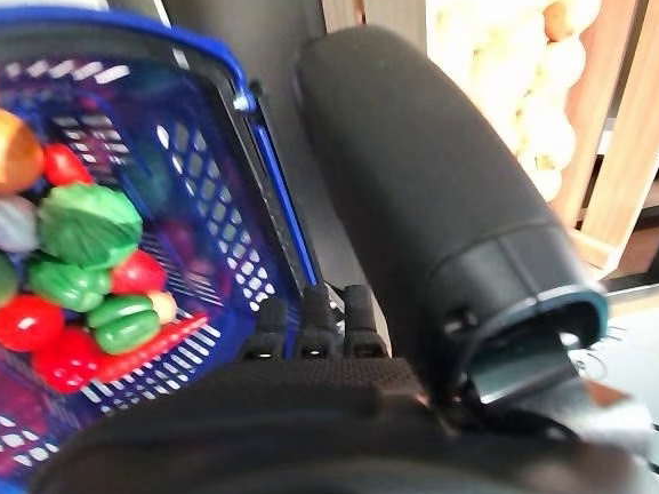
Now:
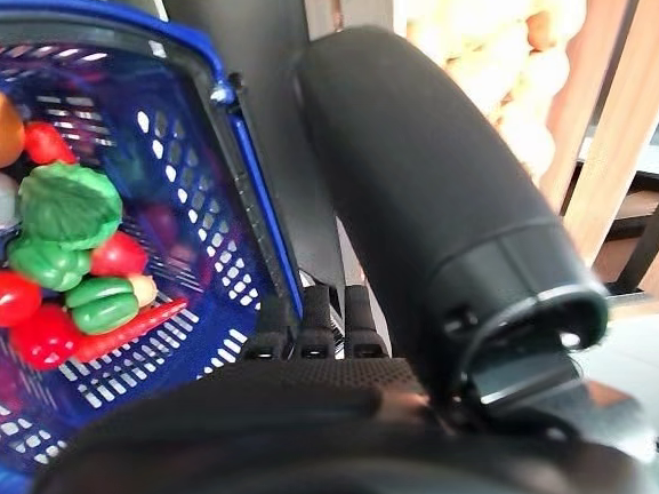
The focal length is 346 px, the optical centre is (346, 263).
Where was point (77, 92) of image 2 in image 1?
[94, 110]
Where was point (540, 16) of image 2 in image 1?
[556, 5]
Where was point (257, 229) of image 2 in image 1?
[281, 236]
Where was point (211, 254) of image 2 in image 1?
[233, 266]
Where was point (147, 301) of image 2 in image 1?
[168, 318]
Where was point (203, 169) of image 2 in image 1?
[225, 180]
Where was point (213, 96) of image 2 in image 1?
[235, 104]
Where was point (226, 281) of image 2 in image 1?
[248, 293]
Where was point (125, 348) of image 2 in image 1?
[147, 366]
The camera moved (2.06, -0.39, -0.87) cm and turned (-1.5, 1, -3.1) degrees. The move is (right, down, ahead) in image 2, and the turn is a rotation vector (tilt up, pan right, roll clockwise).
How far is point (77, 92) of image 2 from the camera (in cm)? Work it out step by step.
In image 1: (94, 110)
Lens distortion: small
Corrected for the turn = (94, 110) rotated by (1.5, -1, 3.1) degrees = (91, 83)
Parallax in x = 91 - 77 = 14 px
Pixels from centre = 91 - 346 = -255 px
Depth = (focal length · move right - pixels from centre · move ahead) / parallax = (346 · 2.06 - (-255) · (-0.87)) / 14 = (712.76 - 221.85) / 14 = 490.91 / 14 = 35.1 cm
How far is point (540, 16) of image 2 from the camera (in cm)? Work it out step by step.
In image 1: (556, 5)
Lens distortion: small
Corrected for the turn = (556, 5) rotated by (1.5, -1, 3.1) degrees = (566, 5)
Parallax in x = 566 - 540 = 26 px
Pixels from centre = 566 - 346 = 220 px
Depth = (focal length · move right - pixels from centre · move ahead) / parallax = (346 · 2.06 - 220 · (-0.87)) / 26 = (712.76 - (-191.4)) / 26 = 904.16 / 26 = 34.8 cm
